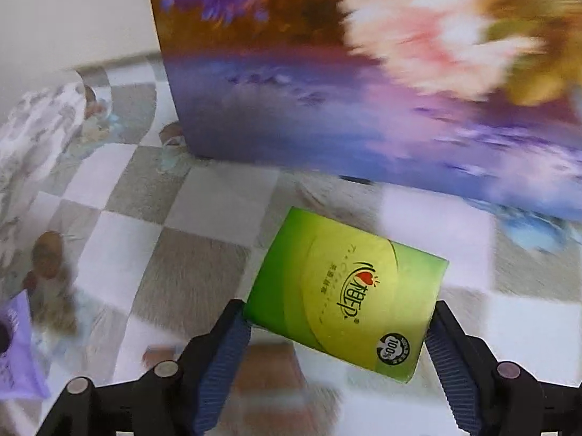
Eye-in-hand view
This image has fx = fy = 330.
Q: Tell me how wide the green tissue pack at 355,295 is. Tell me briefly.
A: Best guess: 6.1 cm.
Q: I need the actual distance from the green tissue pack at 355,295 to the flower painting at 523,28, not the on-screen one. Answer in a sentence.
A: I'd say 13.3 cm.
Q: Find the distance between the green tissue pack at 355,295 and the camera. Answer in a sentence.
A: I'd say 10.7 cm.
